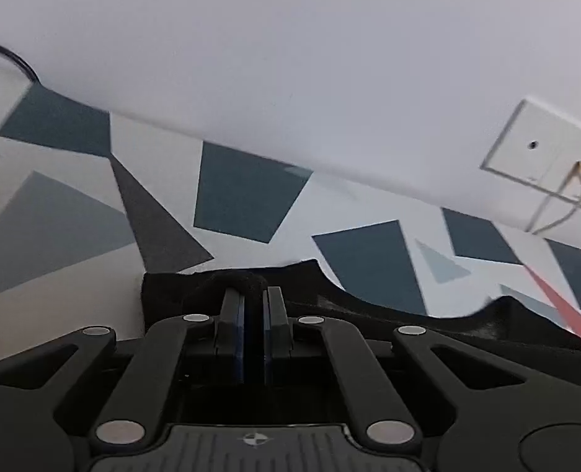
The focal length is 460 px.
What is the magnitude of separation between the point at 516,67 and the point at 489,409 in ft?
1.404

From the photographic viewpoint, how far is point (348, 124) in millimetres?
438

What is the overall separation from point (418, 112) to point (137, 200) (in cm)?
27.8

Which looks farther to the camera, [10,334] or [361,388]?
[10,334]

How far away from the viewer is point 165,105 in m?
0.413

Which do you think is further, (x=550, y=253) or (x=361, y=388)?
(x=550, y=253)

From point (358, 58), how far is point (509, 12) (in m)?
0.155

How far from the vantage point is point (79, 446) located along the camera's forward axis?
58 millimetres

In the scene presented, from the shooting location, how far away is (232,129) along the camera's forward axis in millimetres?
435

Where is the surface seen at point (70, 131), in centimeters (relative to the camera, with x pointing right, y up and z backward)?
(-19.3, 9.0, -36.7)

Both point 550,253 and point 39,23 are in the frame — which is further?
point 550,253

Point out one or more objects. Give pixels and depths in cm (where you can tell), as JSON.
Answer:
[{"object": "patterned cloth", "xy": [35, 212], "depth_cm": 30.0}, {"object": "black garment", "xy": [518, 336]}]

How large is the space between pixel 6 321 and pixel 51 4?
0.280 metres

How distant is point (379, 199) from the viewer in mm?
467

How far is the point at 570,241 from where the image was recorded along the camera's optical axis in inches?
22.59

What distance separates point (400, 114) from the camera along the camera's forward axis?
433 millimetres

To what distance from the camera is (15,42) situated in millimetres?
351

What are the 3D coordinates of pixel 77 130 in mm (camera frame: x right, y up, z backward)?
(-190, 92, -372)
